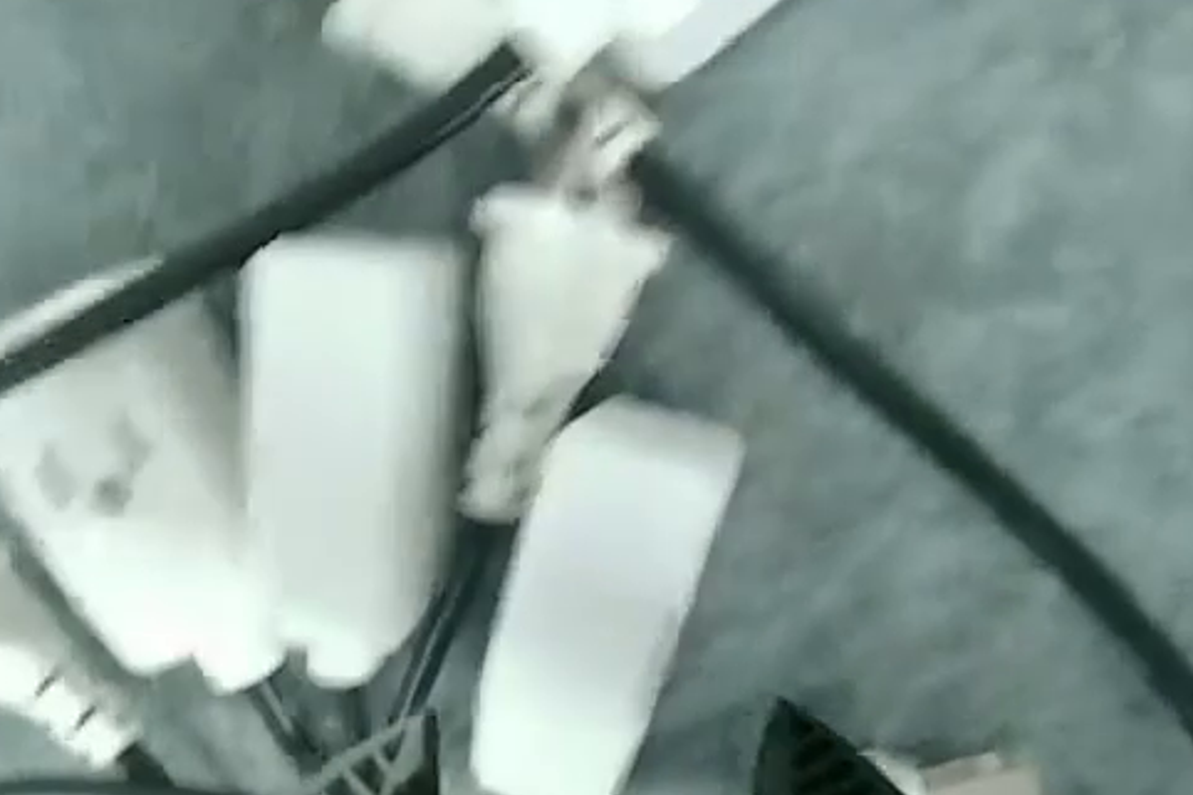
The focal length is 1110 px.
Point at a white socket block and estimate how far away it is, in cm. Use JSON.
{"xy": [347, 315], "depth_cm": 13.0}
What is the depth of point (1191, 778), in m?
0.15
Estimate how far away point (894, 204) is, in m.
0.14
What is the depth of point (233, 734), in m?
0.18
